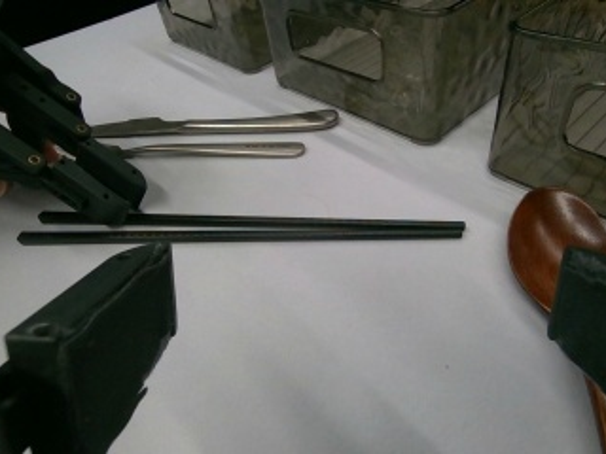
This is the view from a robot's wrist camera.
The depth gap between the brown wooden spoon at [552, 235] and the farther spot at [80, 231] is 0.075m.
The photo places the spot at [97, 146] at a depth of 0.234m.
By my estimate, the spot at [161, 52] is 0.421m from the camera.
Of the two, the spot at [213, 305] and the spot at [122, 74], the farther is the spot at [122, 74].
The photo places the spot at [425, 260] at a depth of 0.185m.
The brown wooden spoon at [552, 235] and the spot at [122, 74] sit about 0.387m from each other.
